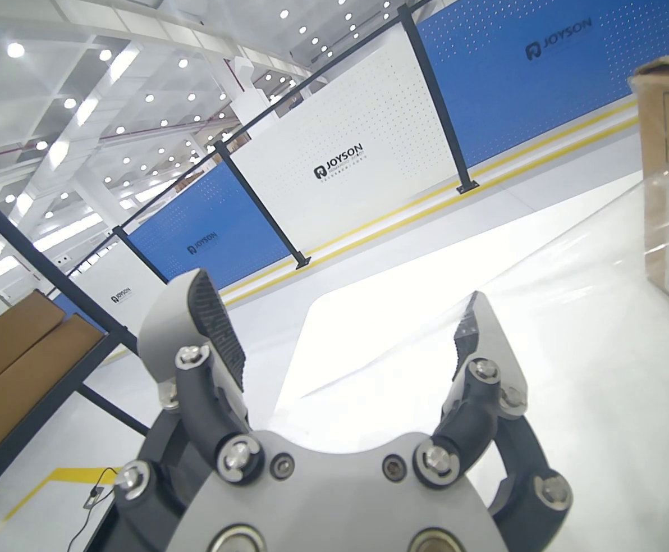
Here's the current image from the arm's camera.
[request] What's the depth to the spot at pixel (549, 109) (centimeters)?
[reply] The spot at pixel (549, 109) sits about 162.8 cm away.
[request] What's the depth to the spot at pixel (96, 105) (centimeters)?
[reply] The spot at pixel (96, 105) sits about 386.6 cm away.
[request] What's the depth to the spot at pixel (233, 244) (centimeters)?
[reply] The spot at pixel (233, 244) sits about 236.8 cm away.
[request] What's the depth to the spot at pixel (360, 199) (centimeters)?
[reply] The spot at pixel (360, 199) sits about 210.4 cm away.
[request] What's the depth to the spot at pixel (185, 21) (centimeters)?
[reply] The spot at pixel (185, 21) sits about 414.2 cm away.
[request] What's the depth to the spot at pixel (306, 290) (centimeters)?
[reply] The spot at pixel (306, 290) sits about 203.3 cm away.
